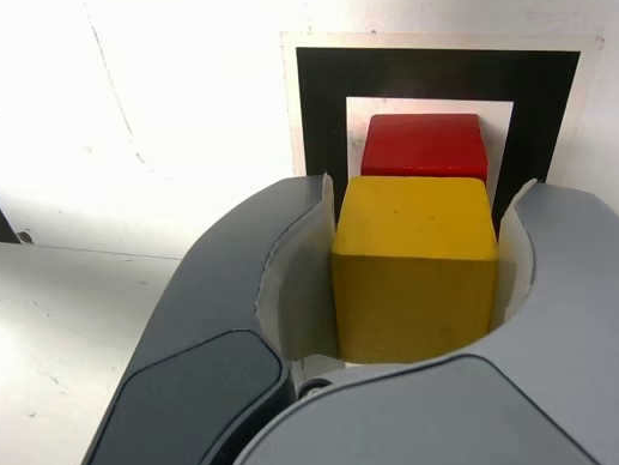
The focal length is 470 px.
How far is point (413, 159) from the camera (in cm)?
14.6
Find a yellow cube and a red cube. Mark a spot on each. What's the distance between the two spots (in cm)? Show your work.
Yellow cube: pixel (414, 265), depth ≈ 10.7 cm
Red cube: pixel (406, 145), depth ≈ 15.5 cm
Gap across the image ≈ 3.6 cm
Depth gap = 15.5 − 10.7 = 4.8 cm
Straight-line distance = √(gap across the image² + depth gap²) = √(3.6² + 4.8²) = 6.0 cm
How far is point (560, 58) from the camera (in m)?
0.156
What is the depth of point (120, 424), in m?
0.064
